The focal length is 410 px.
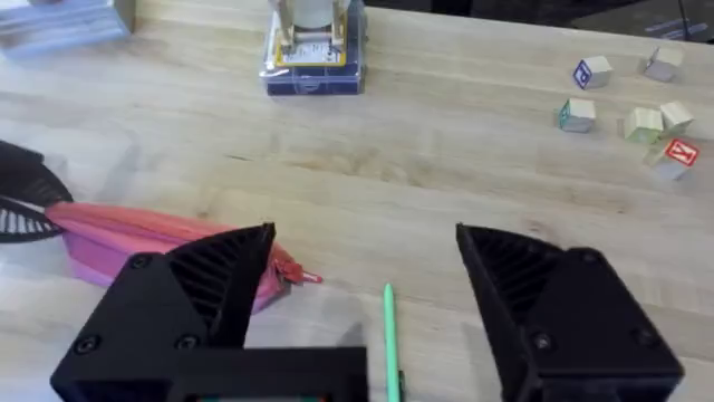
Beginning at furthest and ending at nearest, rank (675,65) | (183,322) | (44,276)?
(675,65) → (44,276) → (183,322)

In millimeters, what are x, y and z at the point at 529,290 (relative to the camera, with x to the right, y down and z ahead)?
(54, 31, 132)

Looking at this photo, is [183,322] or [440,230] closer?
[183,322]

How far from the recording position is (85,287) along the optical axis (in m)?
0.435

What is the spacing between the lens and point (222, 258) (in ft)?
0.499

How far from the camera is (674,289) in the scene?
1.380ft

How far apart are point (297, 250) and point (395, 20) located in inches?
15.67

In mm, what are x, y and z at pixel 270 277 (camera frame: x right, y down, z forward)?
(-88, 79, 395)

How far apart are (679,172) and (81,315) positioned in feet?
2.212

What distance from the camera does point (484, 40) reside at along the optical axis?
0.605 metres

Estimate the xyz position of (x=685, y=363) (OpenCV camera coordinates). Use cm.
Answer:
(30.7, 16.0, 38.7)

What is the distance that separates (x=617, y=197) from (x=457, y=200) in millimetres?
185

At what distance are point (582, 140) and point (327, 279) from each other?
362 millimetres

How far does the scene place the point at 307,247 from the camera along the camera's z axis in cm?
45.2

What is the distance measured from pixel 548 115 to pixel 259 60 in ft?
1.341

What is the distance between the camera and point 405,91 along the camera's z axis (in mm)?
560

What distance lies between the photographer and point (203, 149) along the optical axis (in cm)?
51.9

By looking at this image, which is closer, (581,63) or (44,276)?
(44,276)

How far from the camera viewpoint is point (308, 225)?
18.32 inches

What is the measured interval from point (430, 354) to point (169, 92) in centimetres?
48.0

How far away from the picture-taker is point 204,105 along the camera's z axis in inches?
21.86

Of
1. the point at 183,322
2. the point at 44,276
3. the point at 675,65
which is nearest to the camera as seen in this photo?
the point at 183,322

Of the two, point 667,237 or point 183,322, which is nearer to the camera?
point 183,322
